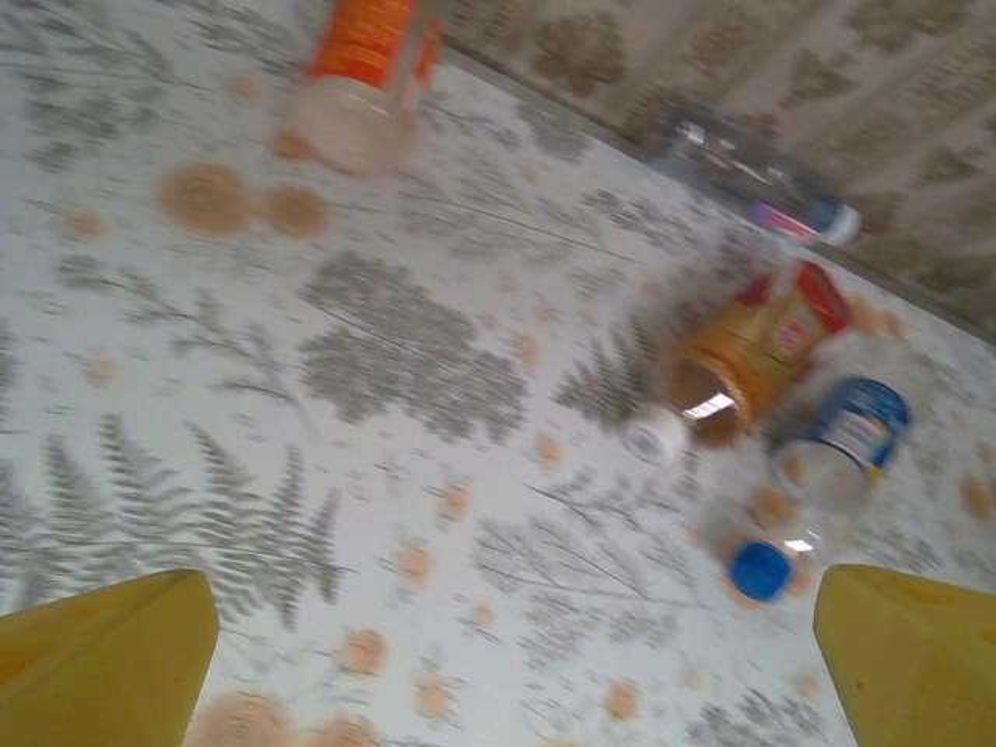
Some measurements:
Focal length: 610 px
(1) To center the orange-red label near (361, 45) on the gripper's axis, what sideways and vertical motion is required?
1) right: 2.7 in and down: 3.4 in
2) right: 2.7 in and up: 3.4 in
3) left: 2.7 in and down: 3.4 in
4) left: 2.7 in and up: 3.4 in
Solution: 4)
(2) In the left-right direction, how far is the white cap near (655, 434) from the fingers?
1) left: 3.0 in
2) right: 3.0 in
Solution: 2)
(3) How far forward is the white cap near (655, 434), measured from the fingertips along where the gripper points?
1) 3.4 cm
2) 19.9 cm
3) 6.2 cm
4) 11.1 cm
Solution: 2)
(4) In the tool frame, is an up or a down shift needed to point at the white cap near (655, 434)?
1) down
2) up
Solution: 1)
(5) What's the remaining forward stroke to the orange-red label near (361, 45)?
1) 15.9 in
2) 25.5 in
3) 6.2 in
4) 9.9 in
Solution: 4)
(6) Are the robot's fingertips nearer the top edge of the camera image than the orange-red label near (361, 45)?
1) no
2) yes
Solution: 1)
